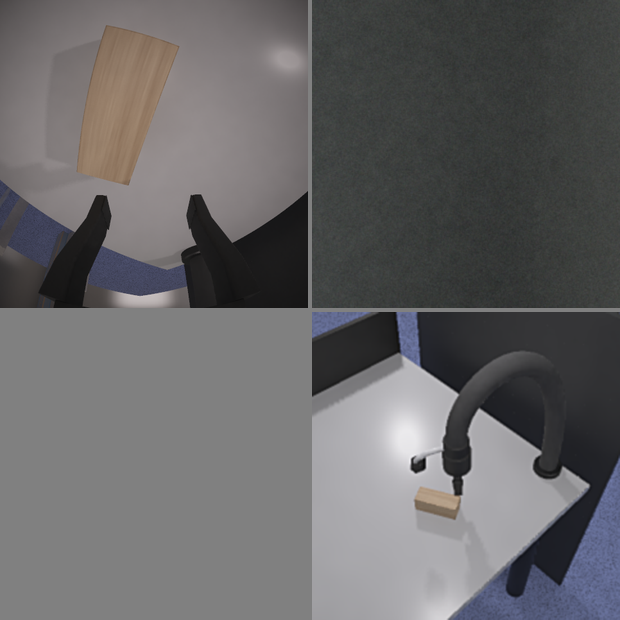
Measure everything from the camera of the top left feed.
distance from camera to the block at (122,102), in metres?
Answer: ~0.109 m.
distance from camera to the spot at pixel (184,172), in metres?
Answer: ~0.209 m.
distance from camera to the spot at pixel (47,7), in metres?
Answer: ~0.095 m.
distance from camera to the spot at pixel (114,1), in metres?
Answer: ~0.104 m.
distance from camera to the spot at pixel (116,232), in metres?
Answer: ~0.278 m.
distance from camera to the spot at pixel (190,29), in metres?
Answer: ~0.122 m.
